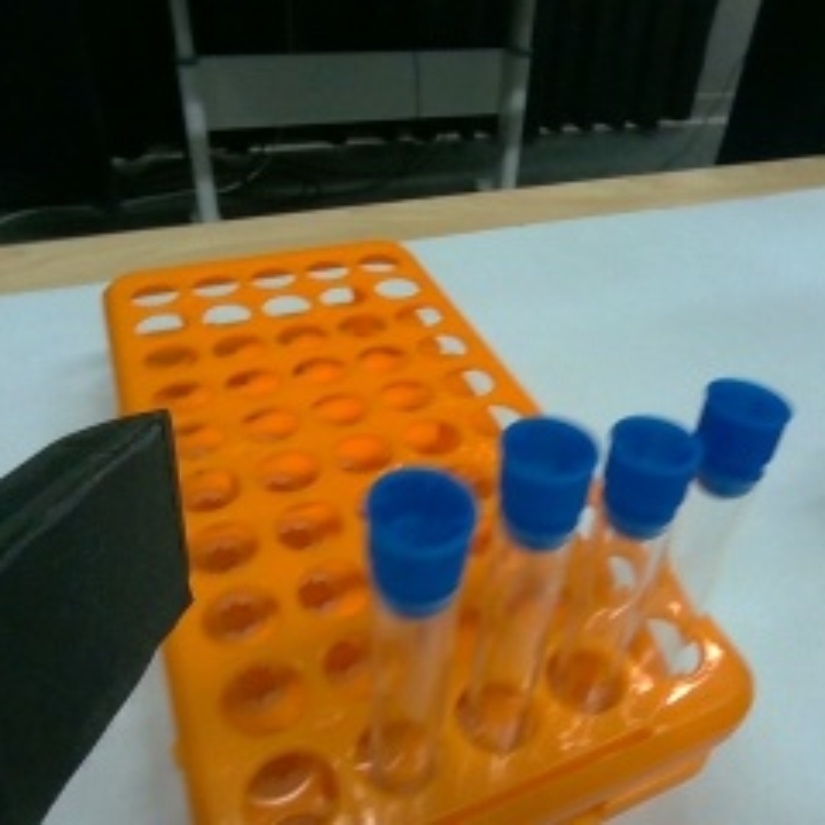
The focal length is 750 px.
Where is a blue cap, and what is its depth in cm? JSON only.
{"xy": [421, 500], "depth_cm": 11.0}
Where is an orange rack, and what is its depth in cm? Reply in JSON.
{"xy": [317, 369], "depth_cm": 25.9}
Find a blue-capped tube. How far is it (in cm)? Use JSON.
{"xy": [551, 455], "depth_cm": 12.4}
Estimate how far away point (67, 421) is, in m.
0.294
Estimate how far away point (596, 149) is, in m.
2.423
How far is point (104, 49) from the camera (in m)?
1.812
